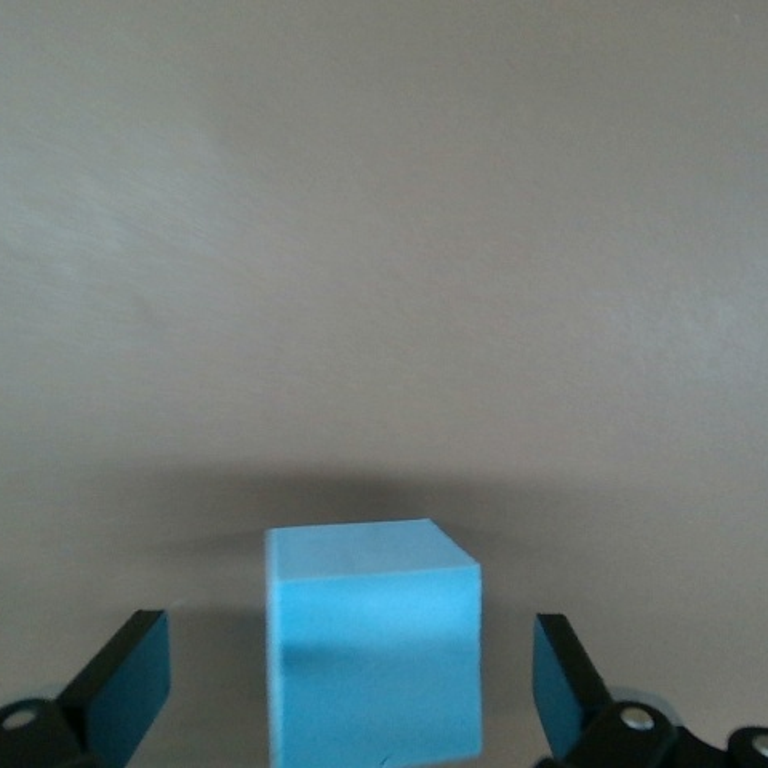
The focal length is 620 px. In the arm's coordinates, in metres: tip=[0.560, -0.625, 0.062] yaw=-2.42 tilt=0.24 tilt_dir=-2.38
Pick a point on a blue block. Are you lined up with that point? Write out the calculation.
Blue block: pixel (372, 640)
Going straight down, the gripper lands at: (353, 625)
Error right in the picture ≈ 0.004 m
Error up in the picture ≈ -0.003 m
Picture right, in the arm's axes = (cos(yaw), sin(yaw)) = (cos(-2.42), sin(-2.42)) = (-0.751, -0.661)
Picture up, in the arm's axes = (-sin(yaw), cos(yaw)) = (0.661, -0.751)
Move = error right × picture right + error up × picture up = 0.004 × (-0.751, -0.661) + (-0.003) × (0.661, -0.751) = (-0.005, 0.000) m
Target = tip + move = (0.560, -0.625) + (-0.005, 0.000) = (0.555, -0.625) m
Distance to move = √((-0.005)² + 0.000²) = 0.005 m
Lined up (within 0.02 m)? 0.005 < 0.02, so yes
